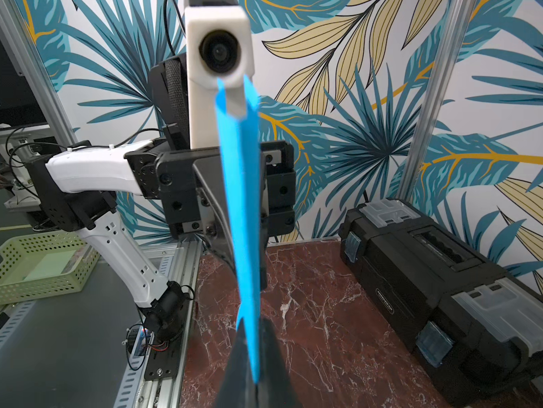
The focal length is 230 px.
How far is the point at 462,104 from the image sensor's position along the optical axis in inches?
23.94

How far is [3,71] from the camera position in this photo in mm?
573

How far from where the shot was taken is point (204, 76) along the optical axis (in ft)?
0.41

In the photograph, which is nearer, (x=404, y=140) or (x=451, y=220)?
(x=451, y=220)

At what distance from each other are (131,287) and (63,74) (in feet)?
1.67

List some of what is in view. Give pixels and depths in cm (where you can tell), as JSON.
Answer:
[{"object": "green basket", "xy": [24, 271], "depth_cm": 70.9}, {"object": "black toolbox", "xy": [448, 276], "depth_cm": 47.2}, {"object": "paper", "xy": [243, 211]}]

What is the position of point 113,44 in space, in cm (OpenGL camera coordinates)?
(-36.8, 34.6, -50.4)

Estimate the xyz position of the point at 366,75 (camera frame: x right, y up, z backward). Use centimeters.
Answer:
(25.1, 31.9, -62.3)

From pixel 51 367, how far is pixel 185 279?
1.112ft

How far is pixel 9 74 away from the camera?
582 millimetres

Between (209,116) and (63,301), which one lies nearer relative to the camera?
(209,116)

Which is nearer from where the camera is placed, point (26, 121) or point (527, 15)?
point (527, 15)

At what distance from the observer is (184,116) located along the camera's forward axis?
0.705 ft

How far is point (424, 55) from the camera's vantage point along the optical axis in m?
0.62

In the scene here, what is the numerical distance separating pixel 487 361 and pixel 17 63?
120.7 centimetres

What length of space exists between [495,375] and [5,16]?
1.08 m

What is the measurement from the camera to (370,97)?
653 millimetres

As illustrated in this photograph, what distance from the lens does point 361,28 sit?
0.56 meters
